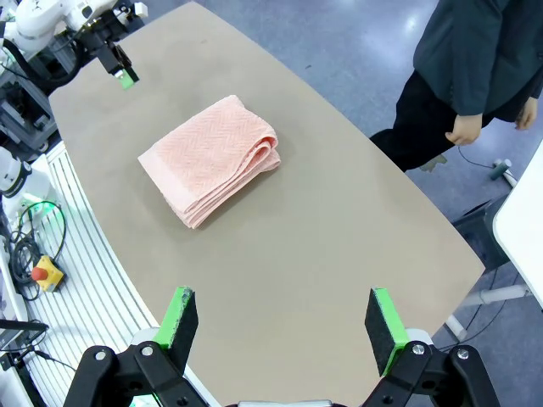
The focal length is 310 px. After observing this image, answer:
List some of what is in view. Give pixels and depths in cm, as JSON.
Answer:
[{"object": "towel", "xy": [212, 160], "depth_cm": 59.5}]

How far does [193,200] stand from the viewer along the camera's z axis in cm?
56.1

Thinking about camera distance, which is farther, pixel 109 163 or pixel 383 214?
pixel 109 163

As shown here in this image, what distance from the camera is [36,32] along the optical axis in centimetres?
35.1

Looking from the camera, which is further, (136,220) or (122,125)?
(122,125)

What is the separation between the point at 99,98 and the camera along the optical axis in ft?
2.460

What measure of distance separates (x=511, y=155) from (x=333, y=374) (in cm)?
198.8

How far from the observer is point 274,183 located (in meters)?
0.637

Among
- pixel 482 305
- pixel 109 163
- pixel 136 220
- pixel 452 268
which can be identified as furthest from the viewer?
pixel 482 305

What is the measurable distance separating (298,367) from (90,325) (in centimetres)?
57.2

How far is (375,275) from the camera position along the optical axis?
56.5 cm

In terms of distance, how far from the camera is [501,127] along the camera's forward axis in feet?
5.558

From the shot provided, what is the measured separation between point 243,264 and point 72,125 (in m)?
0.639

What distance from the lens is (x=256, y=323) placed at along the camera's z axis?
546 millimetres

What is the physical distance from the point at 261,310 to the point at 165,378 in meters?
0.492

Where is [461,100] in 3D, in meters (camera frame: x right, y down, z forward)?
(0.429, -0.248, 0.577)

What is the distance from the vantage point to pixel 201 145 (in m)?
0.605

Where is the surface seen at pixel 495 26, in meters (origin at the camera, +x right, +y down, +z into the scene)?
(0.467, -0.382, 0.433)
